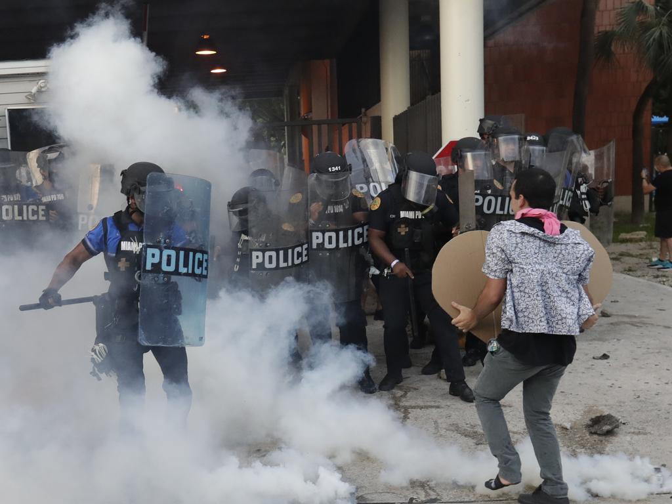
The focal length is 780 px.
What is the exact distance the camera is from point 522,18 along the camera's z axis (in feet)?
51.8

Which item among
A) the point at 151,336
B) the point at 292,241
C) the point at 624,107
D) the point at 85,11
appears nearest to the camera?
the point at 151,336

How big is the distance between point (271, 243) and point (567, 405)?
2197 millimetres

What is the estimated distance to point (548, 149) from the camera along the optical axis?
21.5ft

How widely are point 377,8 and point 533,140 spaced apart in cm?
624

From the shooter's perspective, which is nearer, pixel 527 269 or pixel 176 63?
pixel 527 269

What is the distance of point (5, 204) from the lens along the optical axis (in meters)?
7.12

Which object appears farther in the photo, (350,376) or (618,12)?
(618,12)

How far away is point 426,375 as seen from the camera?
582cm

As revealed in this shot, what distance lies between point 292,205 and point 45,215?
9.54 feet

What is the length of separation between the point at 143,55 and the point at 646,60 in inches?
489

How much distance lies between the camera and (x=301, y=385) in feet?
16.0

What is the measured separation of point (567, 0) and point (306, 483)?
15.1 meters

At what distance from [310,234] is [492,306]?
2.16 meters

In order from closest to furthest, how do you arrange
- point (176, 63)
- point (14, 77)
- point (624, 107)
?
point (14, 77) → point (176, 63) → point (624, 107)

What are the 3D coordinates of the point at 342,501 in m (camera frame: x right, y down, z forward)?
(0.03, 1.17, 3.64)

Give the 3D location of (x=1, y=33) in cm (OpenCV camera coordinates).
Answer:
(-482, -315, 1126)

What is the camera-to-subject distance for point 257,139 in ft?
23.3

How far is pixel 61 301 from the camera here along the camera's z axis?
4.18m

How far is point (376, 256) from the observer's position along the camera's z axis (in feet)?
17.7

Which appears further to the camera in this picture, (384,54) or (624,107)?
(624,107)

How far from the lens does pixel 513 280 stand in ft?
11.0

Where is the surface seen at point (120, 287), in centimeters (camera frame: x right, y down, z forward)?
(-114, 19, 414)
